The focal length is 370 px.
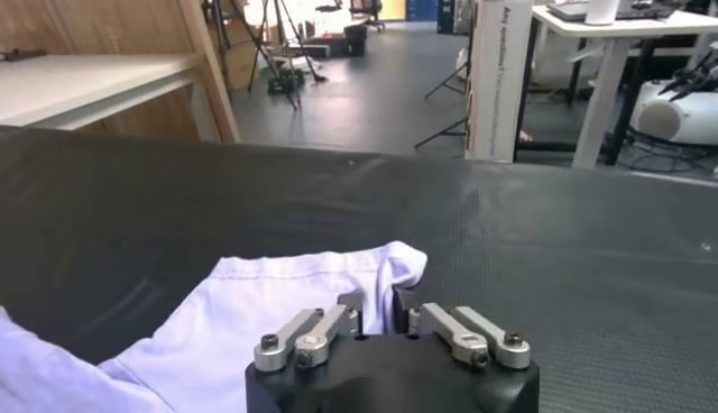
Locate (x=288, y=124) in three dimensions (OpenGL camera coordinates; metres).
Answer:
(-0.566, 0.687, -2.898)

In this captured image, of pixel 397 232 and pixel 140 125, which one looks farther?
pixel 140 125

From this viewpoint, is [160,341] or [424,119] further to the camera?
[424,119]

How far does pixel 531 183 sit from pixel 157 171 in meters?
0.381

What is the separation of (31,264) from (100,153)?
0.712ft

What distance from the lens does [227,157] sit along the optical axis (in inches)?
16.31

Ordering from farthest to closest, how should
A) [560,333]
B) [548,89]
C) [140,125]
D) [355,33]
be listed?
1. [355,33]
2. [548,89]
3. [140,125]
4. [560,333]

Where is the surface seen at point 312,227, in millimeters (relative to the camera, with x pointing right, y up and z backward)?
(-39, -12, -296)

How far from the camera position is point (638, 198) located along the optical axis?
295 millimetres

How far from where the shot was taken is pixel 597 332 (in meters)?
0.198

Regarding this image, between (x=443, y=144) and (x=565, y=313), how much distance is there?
2.174 meters

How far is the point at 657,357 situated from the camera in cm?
18.4

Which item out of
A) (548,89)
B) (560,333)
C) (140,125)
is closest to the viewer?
(560,333)

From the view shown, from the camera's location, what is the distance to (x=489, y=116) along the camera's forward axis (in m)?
0.998

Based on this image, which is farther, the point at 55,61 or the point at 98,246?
the point at 55,61

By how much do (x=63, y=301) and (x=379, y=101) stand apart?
10.193 ft

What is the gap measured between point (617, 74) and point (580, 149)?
0.232 meters

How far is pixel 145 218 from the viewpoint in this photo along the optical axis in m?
0.324

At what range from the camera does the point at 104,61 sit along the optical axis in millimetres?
1052

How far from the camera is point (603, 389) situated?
0.566 feet

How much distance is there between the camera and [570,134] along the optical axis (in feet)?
7.651

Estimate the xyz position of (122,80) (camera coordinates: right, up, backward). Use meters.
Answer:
(-0.540, 0.298, -0.829)

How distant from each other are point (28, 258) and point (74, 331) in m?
0.114
